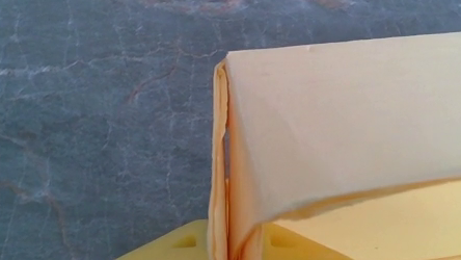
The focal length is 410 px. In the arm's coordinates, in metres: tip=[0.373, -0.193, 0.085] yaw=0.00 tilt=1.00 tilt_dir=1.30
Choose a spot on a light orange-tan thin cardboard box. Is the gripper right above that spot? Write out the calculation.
Light orange-tan thin cardboard box: at (410, 153)
Going straight down, the gripper lands at: (233, 245)
Offset right in the picture: about 0.012 m
Offset up in the picture: about 0.008 m
Picture right, in the arm's axes = (cos(yaw), sin(yaw)) = (cos(0.00), sin(0.00)) = (1.000, 0.000)
Picture up, in the arm's axes = (-sin(yaw), cos(yaw)) = (0.000, 1.000)
Move = offset right * picture right + offset up * picture up = 0.012 * (1.000, 0.000) + 0.008 * (0.000, 1.000) = (0.012, 0.008) m
Target = tip + move = (0.373, -0.193) + (0.012, 0.008) = (0.385, -0.185) m
Length of the move = sqrt(0.012^2 + 0.008^2) = 0.014 m
Lined up (within 0.02 m)? 0.014 < 0.02, so yes
